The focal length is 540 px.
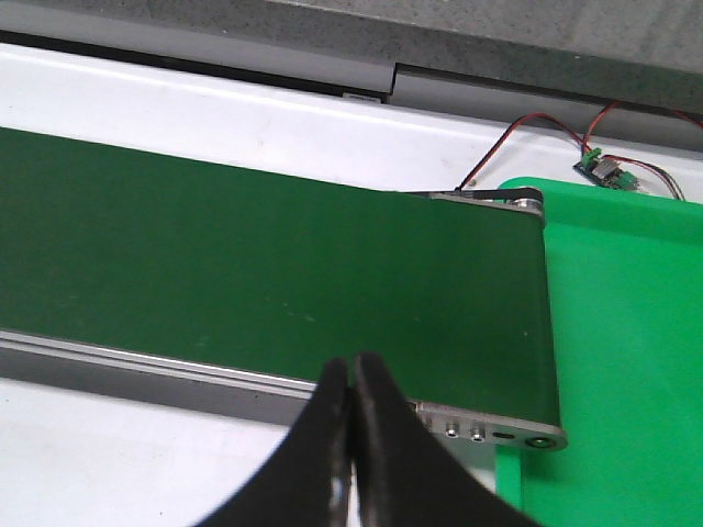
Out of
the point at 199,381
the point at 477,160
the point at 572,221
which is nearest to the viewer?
the point at 199,381

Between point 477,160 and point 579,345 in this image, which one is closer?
point 579,345

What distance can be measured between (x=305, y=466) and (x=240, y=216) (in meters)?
0.288

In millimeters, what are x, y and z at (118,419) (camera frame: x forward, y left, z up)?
(331, 140, -103)

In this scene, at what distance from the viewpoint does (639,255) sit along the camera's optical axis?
441 millimetres

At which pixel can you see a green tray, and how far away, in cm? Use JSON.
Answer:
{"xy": [626, 362], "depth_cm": 37.9}

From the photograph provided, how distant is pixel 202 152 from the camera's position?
18.71 inches

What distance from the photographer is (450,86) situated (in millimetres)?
518

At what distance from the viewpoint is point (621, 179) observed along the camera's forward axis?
482 millimetres

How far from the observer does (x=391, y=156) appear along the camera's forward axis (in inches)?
19.38

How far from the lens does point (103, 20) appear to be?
509 millimetres

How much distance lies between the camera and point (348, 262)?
33.5 cm

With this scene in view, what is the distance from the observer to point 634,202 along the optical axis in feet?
1.438

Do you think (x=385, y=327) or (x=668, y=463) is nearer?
(x=385, y=327)

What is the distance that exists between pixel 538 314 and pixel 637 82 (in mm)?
264

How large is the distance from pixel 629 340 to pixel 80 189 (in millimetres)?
390

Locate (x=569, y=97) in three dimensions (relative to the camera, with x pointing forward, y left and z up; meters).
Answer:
(0.508, -0.207, 0.143)

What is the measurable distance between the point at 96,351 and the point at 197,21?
322 mm
